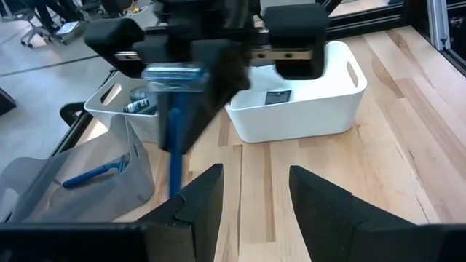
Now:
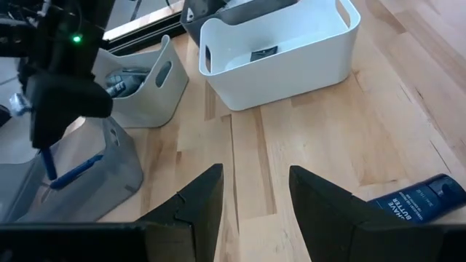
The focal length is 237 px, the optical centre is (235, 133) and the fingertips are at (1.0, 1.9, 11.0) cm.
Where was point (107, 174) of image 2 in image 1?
[119, 181]
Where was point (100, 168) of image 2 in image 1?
[114, 175]
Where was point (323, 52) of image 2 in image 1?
[332, 107]
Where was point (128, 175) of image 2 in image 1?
[140, 185]
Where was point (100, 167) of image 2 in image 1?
[114, 174]
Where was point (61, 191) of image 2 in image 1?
[72, 191]
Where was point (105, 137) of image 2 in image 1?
[124, 147]
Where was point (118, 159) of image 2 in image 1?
[132, 168]
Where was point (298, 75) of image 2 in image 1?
[308, 121]
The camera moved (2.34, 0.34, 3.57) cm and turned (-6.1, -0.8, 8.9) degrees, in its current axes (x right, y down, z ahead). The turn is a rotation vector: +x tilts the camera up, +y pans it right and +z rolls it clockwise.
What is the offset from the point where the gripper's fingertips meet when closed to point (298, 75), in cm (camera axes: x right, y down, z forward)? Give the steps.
Same point in image 1: (308, 121)
Lens distortion: small
With the camera's turn undone = (308, 121) rotated by (6.1, 0.8, -8.9) degrees = (308, 84)
Disparity in x = 308 − 298 = 10 px
Pixels from centre = 308 − 235 = 73 px
Depth = (focal length × move right − pixels from centre × move ahead) / disparity = (237 × 2.34 − 73 × 3.57) / 10 = (554.58 − 260.61) / 10 = 293.97 / 10 = 29.4 cm
Right of the camera ≈ 8.0 cm
Down from the camera ≈ -7.2 cm
From the fingertips = (right, down, depth) − fingertips = (8.0, -7.2, 29.4) − (1.0, 1.9, 11.0) = (7.0, -9.1, 18.4) cm
Would closing now pinch that exact spot? no
